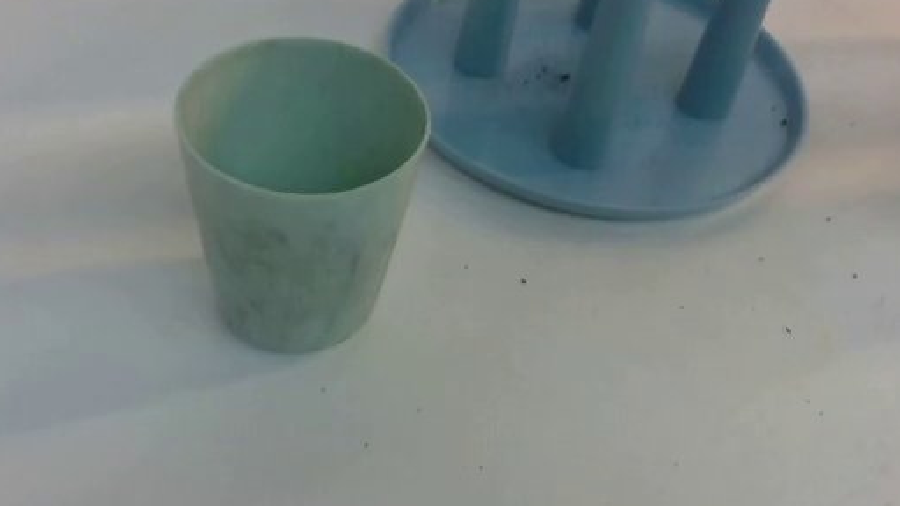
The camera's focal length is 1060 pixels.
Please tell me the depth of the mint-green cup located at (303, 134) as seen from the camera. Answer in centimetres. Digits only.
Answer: 37.9
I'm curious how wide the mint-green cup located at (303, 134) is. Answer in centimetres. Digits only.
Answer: 7.2
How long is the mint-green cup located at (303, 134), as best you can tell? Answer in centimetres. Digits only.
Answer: 10.3
